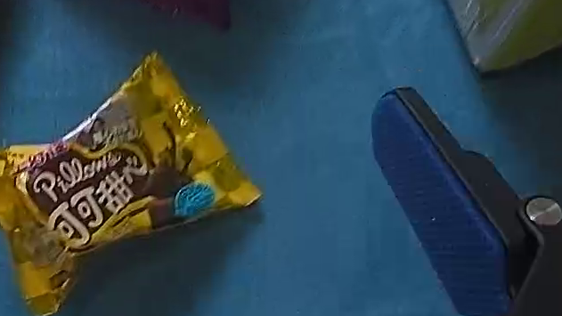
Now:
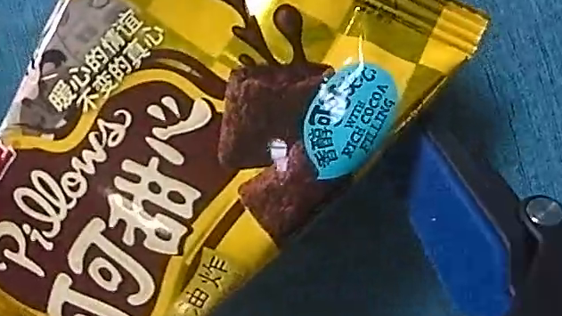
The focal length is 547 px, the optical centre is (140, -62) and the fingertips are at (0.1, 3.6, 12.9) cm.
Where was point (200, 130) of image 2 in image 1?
[142, 175]
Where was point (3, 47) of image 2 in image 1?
[28, 102]
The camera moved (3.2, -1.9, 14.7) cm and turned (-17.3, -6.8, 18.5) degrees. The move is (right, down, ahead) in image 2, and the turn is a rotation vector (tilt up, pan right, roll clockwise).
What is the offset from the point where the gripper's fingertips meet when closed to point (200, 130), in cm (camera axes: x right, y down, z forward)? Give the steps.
Same point in image 1: (142, 175)
Lens distortion: too large to triangulate
Estimated depth ~ 9.0 cm
Right of the camera ~ 1.0 cm
Down from the camera ~ 3.3 cm
From the fingertips = (right, down, depth) - fingertips = (1.0, 3.3, 9.0) - (0.1, 3.6, 12.9) = (0.9, -0.3, -3.9) cm
Between the fingers? maybe
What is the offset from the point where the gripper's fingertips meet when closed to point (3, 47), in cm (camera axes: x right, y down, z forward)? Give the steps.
Same point in image 1: (28, 102)
Lens distortion: small
Corrected for the turn = (28, 102) rotated by (17.3, 6.8, -18.5) degrees = (126, -51)
Parallax in x = 126 - 3 = 123 px
Pixels from centre = 126 - 140 = -14 px
Depth = (focal length * move right - pixels from centre * move ahead) / parallax = (547 * 3.2 - (-14) * 14.7) / 123 = (1750.4 - (-205.8)) / 123 = 1956.2 / 123 = 15.9 cm
Right of the camera ~ -4.1 cm
Down from the camera ~ 3.3 cm
From the fingertips = (right, down, depth) - fingertips = (-4.1, 3.3, 15.9) - (0.1, 3.6, 12.9) = (-4.2, -0.3, 3.0) cm
Between the fingers? no
